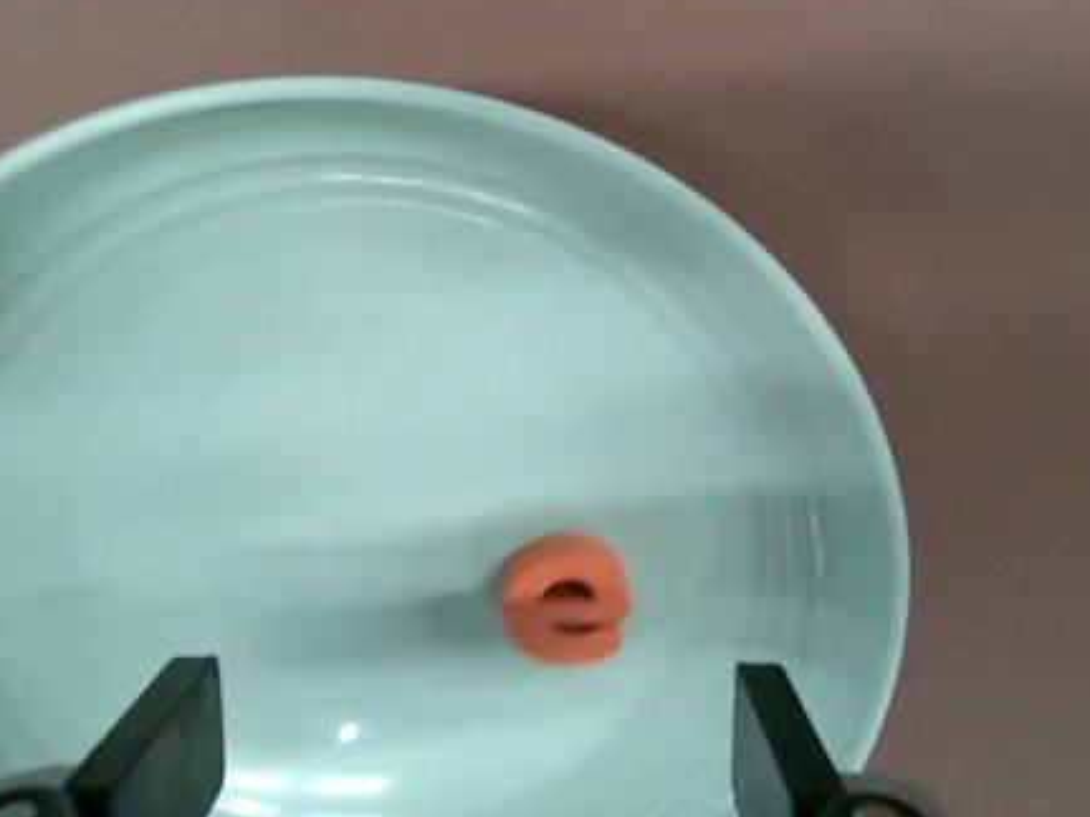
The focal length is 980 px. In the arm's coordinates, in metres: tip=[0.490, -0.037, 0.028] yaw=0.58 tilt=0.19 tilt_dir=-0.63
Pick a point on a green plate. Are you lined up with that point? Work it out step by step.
Green plate: pixel (236, 370)
Spot straight below the gripper: (482, 591)
Gap right in the image: about -0.043 m
Gap up in the image: about 0.048 m
Image right, in the arm's axes = (cos(yaw), sin(yaw)) = (cos(0.58), sin(0.58)) = (0.836, 0.548)
Image up, in the arm's axes = (-sin(yaw), cos(yaw)) = (-0.548, 0.836)
Move = gap right * image right + gap up * image up = -0.043 * (0.836, 0.548) + 0.048 * (-0.548, 0.836) = (-0.062, 0.017) m
Goal = tip + move = (0.490, -0.037) + (-0.062, 0.017) = (0.428, -0.020) m
Distance to move = sqrt((-0.062)^2 + 0.017^2) = 0.064 m
Lined up (within 0.02 m)? 0.064 >= 0.02, so no
